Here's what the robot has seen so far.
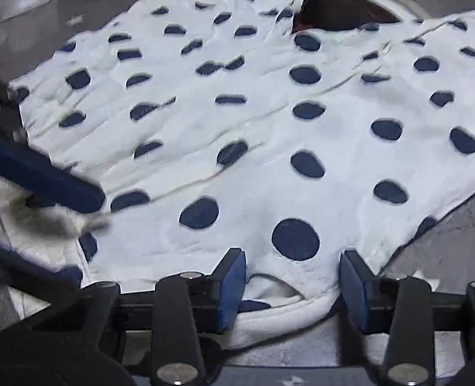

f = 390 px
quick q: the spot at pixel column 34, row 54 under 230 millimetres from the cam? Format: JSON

{"estimate": false}

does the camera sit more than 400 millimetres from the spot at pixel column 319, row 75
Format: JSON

{"estimate": false}

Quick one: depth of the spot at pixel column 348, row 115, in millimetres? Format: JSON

{"estimate_mm": 237}

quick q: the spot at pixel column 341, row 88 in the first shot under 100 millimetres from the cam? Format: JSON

{"estimate": false}

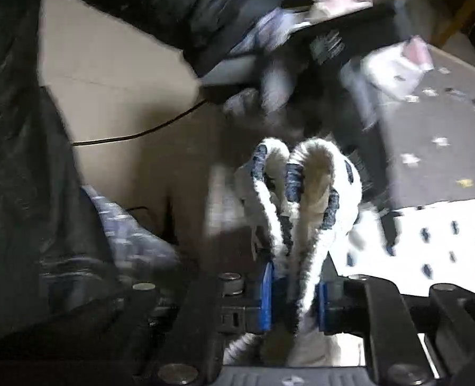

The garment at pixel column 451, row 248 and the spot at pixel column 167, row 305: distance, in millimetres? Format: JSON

{"estimate_mm": 414}

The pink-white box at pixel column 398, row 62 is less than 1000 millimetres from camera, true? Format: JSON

{"estimate": true}

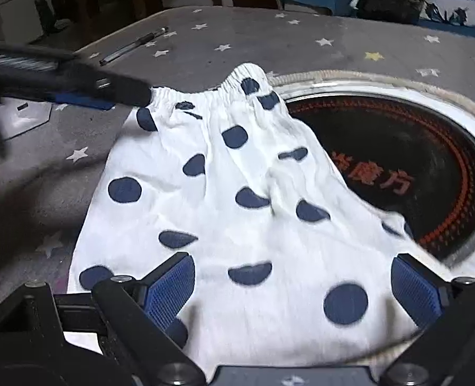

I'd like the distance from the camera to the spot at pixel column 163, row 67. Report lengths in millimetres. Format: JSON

{"estimate_mm": 506}

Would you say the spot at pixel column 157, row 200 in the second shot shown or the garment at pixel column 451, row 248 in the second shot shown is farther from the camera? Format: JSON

{"estimate": "spot at pixel column 157, row 200 in the second shot shown"}

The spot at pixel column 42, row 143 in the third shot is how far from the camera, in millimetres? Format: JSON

{"estimate_mm": 403}

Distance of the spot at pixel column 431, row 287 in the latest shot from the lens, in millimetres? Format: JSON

{"estimate_mm": 93}

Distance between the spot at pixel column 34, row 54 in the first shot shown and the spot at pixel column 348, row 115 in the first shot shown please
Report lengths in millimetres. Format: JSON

{"estimate_mm": 326}

